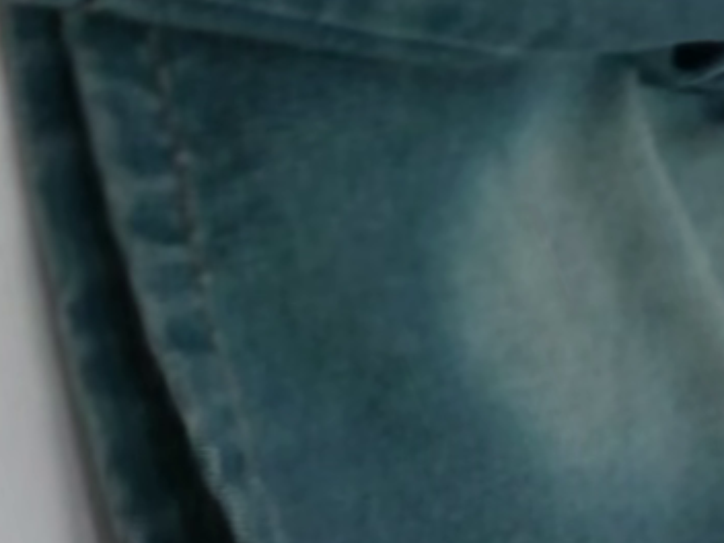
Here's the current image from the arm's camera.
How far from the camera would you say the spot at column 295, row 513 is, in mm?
205
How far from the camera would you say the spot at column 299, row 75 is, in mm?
218
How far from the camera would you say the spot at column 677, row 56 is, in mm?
303
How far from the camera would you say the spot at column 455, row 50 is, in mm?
233
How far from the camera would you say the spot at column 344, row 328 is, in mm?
221
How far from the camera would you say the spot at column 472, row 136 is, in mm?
255
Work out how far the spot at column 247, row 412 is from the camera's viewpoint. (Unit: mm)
202
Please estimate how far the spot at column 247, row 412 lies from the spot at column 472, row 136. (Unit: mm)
83
